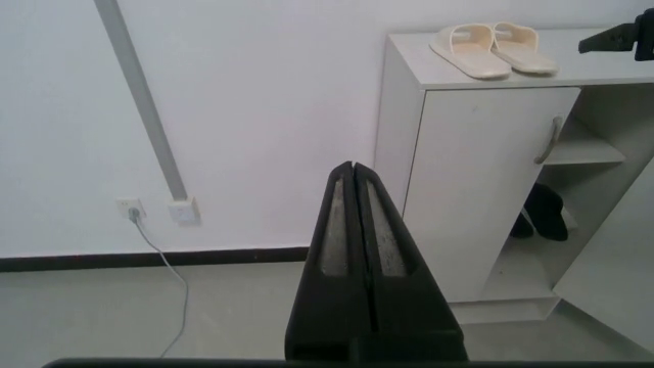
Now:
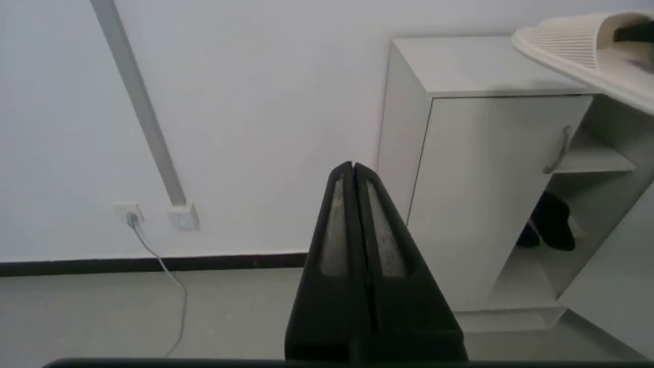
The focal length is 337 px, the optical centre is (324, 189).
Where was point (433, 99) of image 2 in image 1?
[427, 91]
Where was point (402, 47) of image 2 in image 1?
[397, 42]
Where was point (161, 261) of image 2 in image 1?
[163, 255]
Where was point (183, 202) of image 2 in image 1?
[184, 197]
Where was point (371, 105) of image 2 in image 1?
[368, 100]
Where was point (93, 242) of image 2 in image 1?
[96, 238]
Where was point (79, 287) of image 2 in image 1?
[82, 282]
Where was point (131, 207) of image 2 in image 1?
[133, 202]
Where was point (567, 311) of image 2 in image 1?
[561, 301]
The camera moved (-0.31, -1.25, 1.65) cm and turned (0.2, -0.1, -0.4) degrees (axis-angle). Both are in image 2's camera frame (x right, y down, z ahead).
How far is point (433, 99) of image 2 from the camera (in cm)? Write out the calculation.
In image 1: (427, 91)
Lens distortion: small
With the camera's turn undone = (427, 91) rotated by (-0.2, 0.1, 0.4) degrees = (428, 93)
Shift in y = 93 - 99 = -6 px, too small to triangulate
Estimated depth ≈ 45.6 cm
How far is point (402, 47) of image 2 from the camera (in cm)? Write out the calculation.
In image 1: (397, 42)
Lens distortion: small
With the camera's turn undone = (397, 42) rotated by (-0.2, 0.1, 0.4) degrees = (399, 44)
Shift in x = 399 - 402 = -3 px, too small to triangulate
Estimated depth ≈ 61.2 cm
